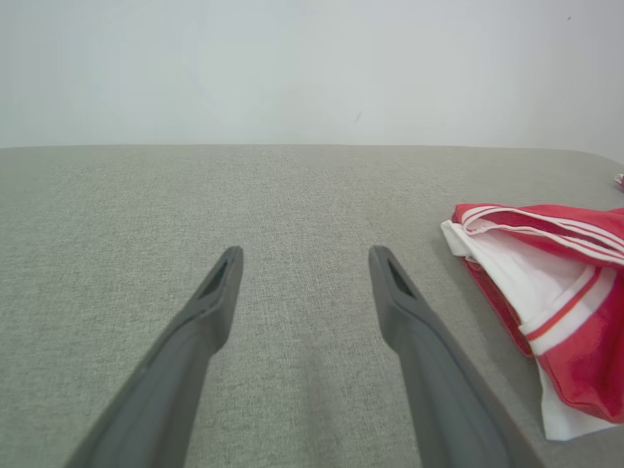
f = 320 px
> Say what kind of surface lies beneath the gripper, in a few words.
a flat grey surface
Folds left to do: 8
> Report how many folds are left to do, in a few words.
8 folds
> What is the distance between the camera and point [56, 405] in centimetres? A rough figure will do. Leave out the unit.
12
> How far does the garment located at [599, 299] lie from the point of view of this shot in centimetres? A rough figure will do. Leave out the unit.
17
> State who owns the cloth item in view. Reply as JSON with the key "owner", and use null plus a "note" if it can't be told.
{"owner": null, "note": "can't tell from the photo"}
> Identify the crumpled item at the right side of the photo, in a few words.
red and white fabric, perhaps a garment
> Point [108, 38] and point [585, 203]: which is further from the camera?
point [108, 38]
